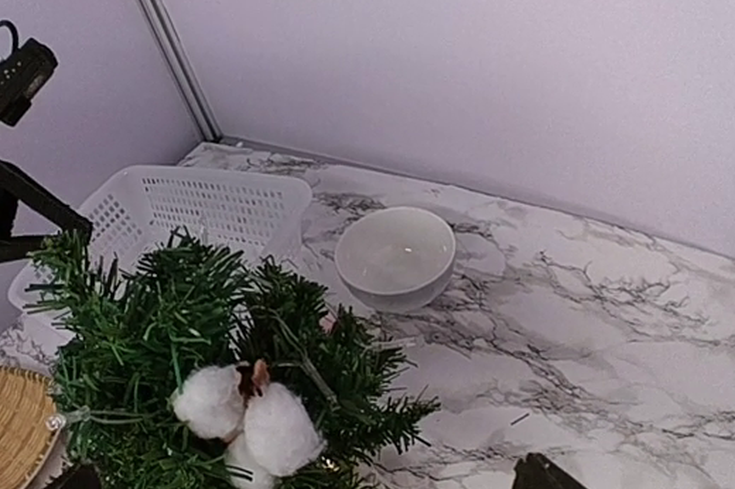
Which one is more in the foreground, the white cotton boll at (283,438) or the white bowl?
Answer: The white cotton boll
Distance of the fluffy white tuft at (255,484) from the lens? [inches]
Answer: About 6.7 inches
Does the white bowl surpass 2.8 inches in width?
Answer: Yes
